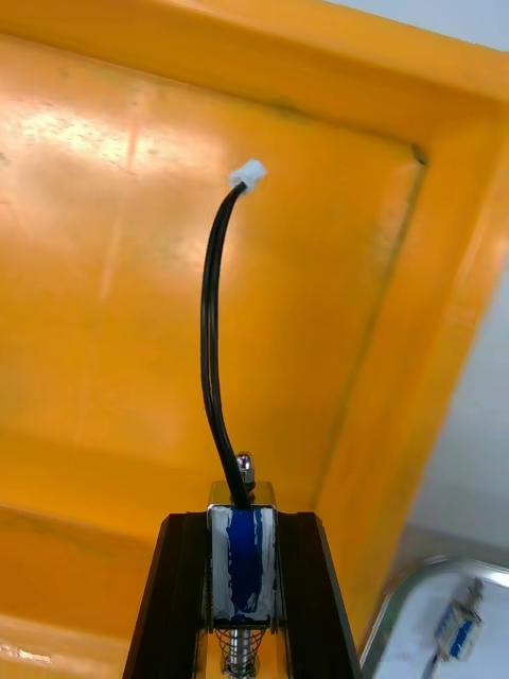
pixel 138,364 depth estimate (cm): 24
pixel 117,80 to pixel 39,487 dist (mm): 242
